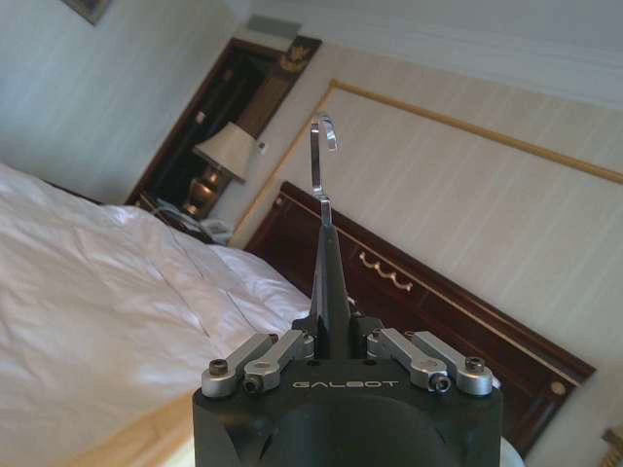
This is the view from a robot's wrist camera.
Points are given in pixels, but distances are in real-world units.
<question>Measure how far the point at (436, 106) and the point at (417, 161) are from each other. Reply in plain English.</question>
<answer>I get 0.37 metres.</answer>
<question>Measure how far the point at (259, 89) and the point at (50, 114) are from each other. Reply in plain English.</question>
<answer>I get 1.69 metres.</answer>
<question>Measure how far the point at (3, 254) and the point at (168, 382) are from each other. Reply in plain English.</question>
<answer>I get 0.49 metres.</answer>
<question>In terms of depth, which comes first from the camera: the point at (168, 382) or the point at (436, 106)? Reply in plain English.</question>
<answer>The point at (168, 382), it seems.</answer>
<question>how far away is the point at (259, 89) from the camera in this shot
Reply in plain English.</question>
<answer>3.18 metres from the camera.</answer>
<question>How do the point at (417, 161) and the point at (3, 254) compare, which is closer to the camera? Reply in plain English.</question>
<answer>Should be the point at (3, 254).</answer>
<question>What's the depth to the point at (50, 114)? Reply in plain English.</question>
<answer>The point at (50, 114) sits about 3.06 metres away.</answer>
